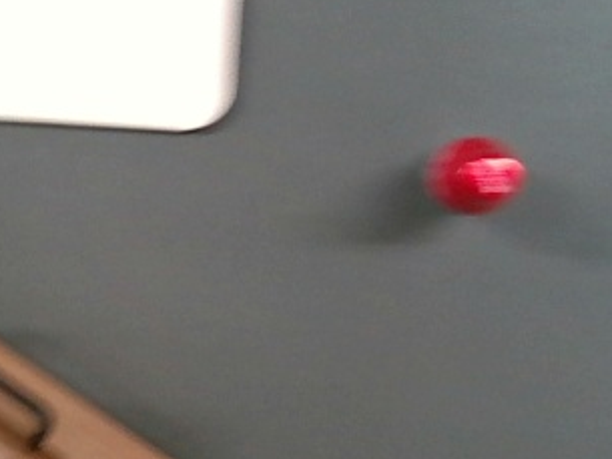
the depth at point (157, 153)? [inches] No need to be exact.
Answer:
26in
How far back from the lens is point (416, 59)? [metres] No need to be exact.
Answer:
0.63m
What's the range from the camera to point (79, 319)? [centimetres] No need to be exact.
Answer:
67cm
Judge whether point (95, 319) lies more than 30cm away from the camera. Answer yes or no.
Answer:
yes
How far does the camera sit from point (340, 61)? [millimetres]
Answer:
633mm
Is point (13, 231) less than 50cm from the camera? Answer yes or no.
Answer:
no
